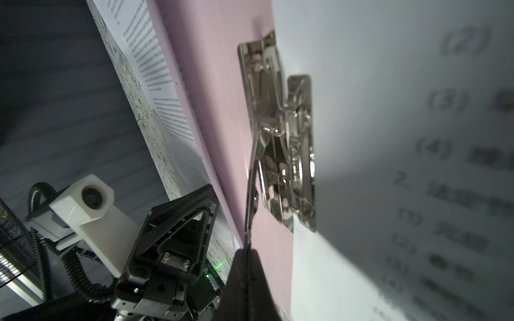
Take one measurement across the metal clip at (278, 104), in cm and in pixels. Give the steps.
Actual size ~ 7.6 cm
Edge pixels: (270, 33), (292, 214)
Size in pixels = sqrt((292 - 270)**2 + (214 - 33)**2) = 182 px
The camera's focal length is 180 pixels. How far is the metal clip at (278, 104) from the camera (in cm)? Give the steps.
Depth = focal length * actual size / size in pixels = 180 * 7.6 / 182 = 7.5 cm
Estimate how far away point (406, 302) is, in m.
0.063
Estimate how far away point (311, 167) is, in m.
0.073
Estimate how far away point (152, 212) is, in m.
0.199
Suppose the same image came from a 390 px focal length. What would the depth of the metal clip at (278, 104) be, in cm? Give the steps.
Depth = focal length * actual size / size in pixels = 390 * 7.6 / 182 = 16.3 cm
